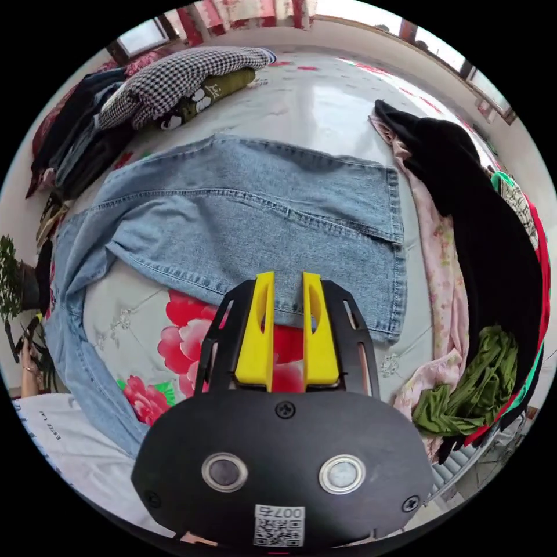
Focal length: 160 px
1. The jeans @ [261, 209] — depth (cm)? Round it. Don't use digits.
Seventeen centimetres.
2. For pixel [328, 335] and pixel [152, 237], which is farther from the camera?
Pixel [152, 237].
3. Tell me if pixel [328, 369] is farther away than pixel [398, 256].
No.
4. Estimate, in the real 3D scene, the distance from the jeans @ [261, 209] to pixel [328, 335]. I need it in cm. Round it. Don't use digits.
Fifteen centimetres.
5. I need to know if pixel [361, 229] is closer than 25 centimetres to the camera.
Yes.
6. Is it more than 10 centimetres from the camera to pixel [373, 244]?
Yes.
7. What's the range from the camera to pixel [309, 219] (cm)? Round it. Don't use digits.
Seventeen centimetres.
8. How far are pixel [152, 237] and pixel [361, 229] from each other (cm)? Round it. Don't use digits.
Twenty-seven centimetres.
